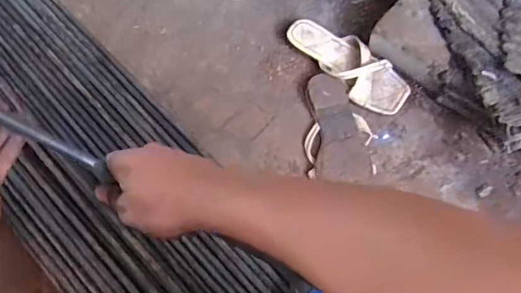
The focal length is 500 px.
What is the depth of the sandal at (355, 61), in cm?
88.3
